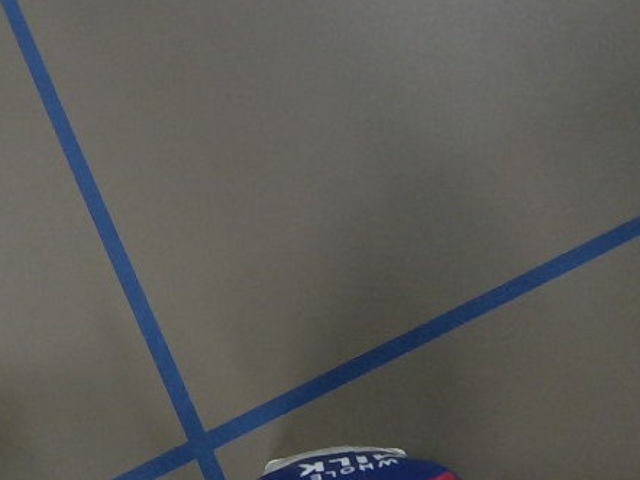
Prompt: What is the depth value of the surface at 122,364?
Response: It's roughly 37.2 centimetres from the lens.

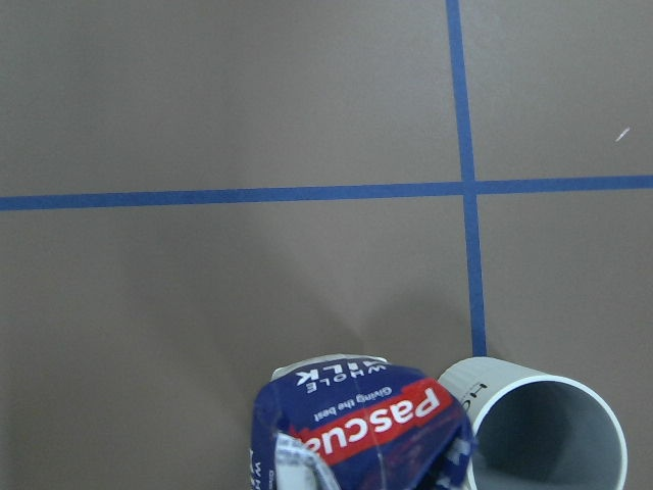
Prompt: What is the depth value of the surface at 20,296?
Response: It's roughly 33.0 centimetres from the lens.

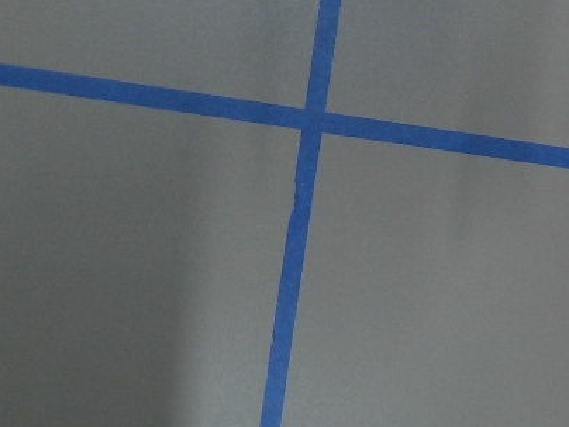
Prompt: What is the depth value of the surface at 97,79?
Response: It's roughly 31.3 centimetres from the lens.

